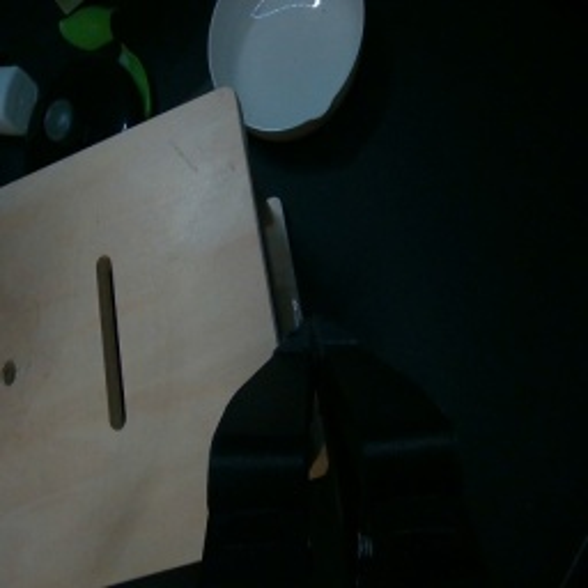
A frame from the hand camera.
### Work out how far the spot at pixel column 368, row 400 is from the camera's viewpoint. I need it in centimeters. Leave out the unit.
8.5

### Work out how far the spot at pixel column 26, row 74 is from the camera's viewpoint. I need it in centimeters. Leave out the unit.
31.6

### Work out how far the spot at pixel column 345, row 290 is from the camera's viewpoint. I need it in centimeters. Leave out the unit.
25.4

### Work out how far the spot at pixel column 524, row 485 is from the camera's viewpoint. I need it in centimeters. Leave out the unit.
21.6

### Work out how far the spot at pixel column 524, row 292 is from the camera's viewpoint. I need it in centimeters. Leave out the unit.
23.3

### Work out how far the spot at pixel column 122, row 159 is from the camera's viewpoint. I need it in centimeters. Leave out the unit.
17.2

